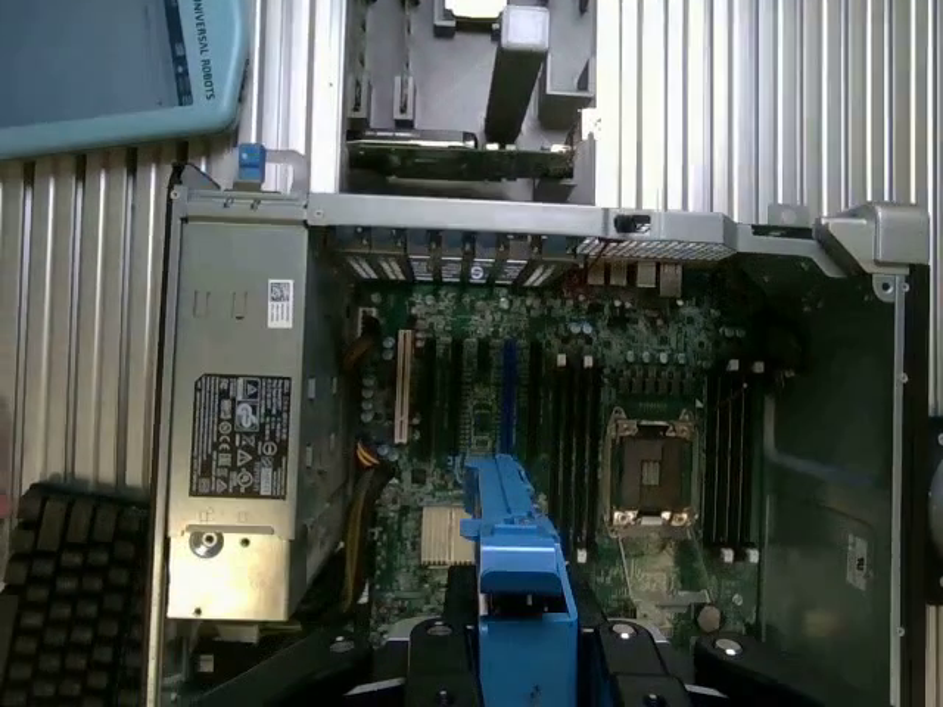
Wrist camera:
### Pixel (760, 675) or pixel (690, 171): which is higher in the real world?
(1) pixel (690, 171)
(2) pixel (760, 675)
(2) pixel (760, 675)

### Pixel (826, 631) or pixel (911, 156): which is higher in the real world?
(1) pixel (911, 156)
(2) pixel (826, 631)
(2) pixel (826, 631)

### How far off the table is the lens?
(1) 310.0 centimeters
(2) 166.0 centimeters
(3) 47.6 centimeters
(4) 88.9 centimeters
(3) 47.6 centimeters

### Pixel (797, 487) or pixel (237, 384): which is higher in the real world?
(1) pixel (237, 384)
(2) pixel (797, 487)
(1) pixel (237, 384)

